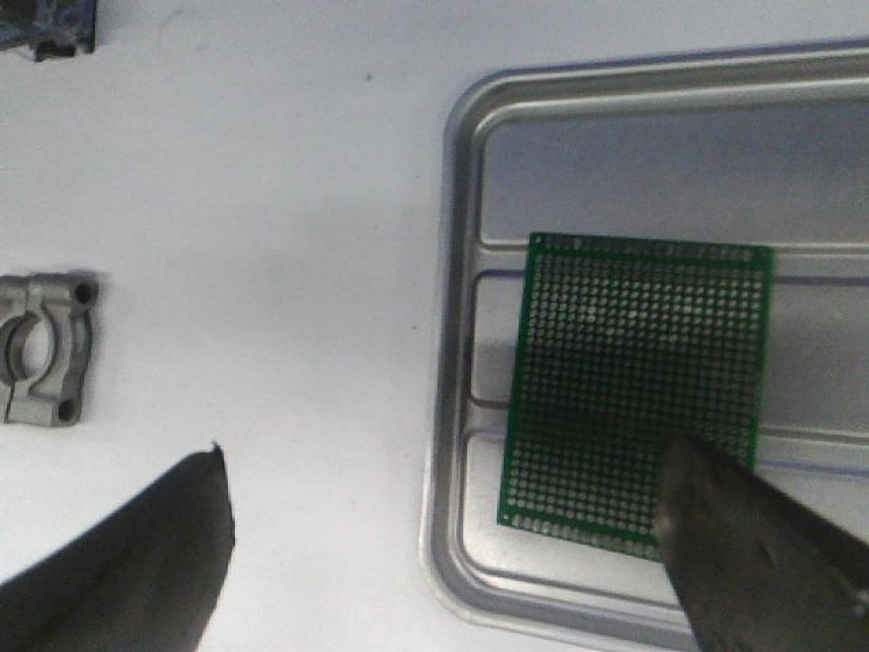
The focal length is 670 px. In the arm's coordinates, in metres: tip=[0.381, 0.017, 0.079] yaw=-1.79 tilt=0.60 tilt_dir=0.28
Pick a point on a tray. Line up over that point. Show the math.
Tray: pixel (716, 148)
Spot straight below the gripper: (525, 467)
Error right in the picture ~ 0.053 m
Error up in the picture ~ 0.079 m
Picture right, in the arm's axes = (cos(yaw), sin(yaw)) = (cos(-1.79), sin(-1.79)) = (-0.217, -0.976)
Picture up, in the arm's axes = (-sin(yaw), cos(yaw)) = (0.976, -0.217)
Move = error right * picture right + error up * picture up = 0.053 * (-0.217, -0.976) + 0.079 * (0.976, -0.217) = (0.066, -0.069) m
New position = tip + move = (0.381, 0.017) + (0.066, -0.069) = (0.447, -0.052) m
Distance to move = sqrt(0.066**2 + (-0.069)**2) = 0.095 m
Lined up already (within 0.02 m)? 0.095 >= 0.02, so no
